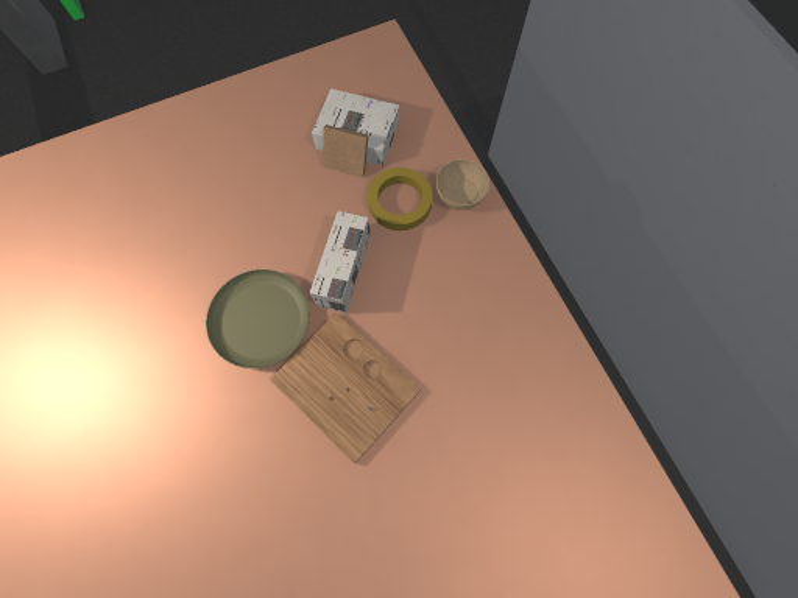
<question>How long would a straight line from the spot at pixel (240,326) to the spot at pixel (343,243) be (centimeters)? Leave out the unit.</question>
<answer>21.1</answer>
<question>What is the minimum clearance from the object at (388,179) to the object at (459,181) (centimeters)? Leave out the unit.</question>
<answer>0.8</answer>
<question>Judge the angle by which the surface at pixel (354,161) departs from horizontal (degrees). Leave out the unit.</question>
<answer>61</answer>
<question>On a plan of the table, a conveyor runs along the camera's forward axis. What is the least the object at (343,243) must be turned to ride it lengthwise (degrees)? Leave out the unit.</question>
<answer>16</answer>
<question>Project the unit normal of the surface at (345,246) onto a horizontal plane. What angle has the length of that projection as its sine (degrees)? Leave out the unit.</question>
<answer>0</answer>
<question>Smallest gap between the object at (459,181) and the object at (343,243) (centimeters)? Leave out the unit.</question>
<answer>12.9</answer>
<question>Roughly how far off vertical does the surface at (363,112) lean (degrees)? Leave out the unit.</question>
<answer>90</answer>
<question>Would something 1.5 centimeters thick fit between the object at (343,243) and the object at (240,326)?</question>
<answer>nope</answer>
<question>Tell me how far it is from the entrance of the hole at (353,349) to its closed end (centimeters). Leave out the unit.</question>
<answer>0.6</answer>
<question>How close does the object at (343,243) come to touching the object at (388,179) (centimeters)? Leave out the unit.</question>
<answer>2.7</answer>
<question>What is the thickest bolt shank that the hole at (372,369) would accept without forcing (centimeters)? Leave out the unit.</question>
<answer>2.8</answer>
